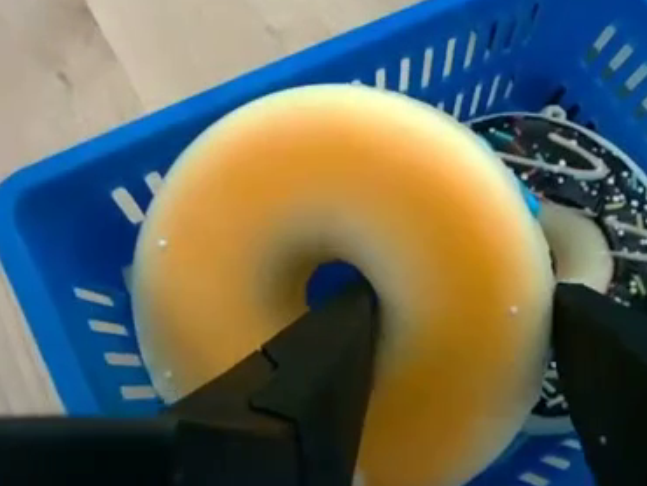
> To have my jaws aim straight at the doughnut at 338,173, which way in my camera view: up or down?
up
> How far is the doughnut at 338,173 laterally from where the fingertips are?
2.2 centimetres left
